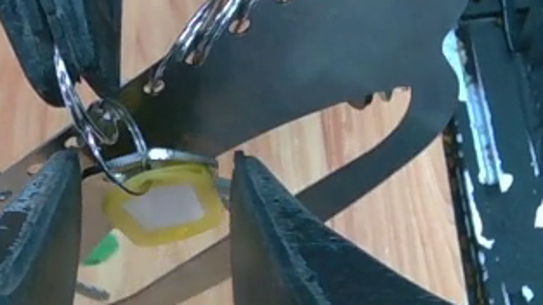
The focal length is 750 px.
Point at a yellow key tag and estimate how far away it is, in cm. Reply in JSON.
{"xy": [177, 208], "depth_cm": 14.8}
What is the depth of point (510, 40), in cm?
45.8
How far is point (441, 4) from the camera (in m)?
0.14
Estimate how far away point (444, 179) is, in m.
0.44
